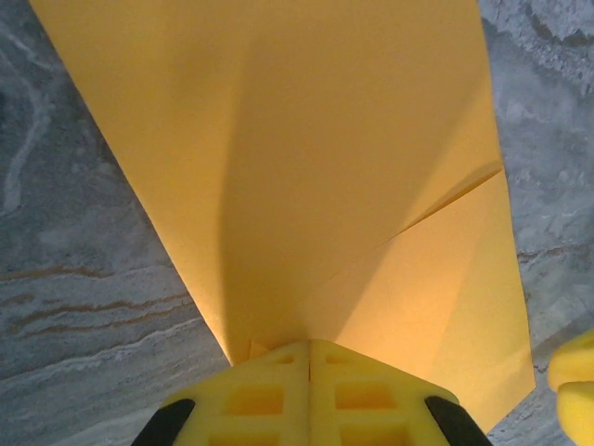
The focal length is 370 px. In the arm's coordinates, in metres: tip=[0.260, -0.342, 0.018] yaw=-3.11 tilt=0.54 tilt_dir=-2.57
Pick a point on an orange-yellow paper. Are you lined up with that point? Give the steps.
Orange-yellow paper: at (303, 144)
Going straight down, the gripper lands at: (304, 358)
Gap right in the picture ≈ 0.000 m
Gap up in the picture ≈ 0.054 m
Picture right, in the arm's axes = (cos(yaw), sin(yaw)) = (cos(-3.11), sin(-3.11)) = (-1.000, -0.032)
Picture up, in the arm's axes = (-sin(yaw), cos(yaw)) = (0.032, -1.000)
Move = gap right · picture right + gap up · picture up = 0.000 · (-1.000, -0.032) + 0.054 · (0.032, -1.000) = (0.002, -0.054) m
Goal = tip + move = (0.260, -0.342) + (0.002, -0.054) = (0.262, -0.396) m
Length of the move = √(0.002² + (-0.054)²) = 0.054 m
Lined up (within 0.02 m)? 0.054 ≥ 0.02, so no
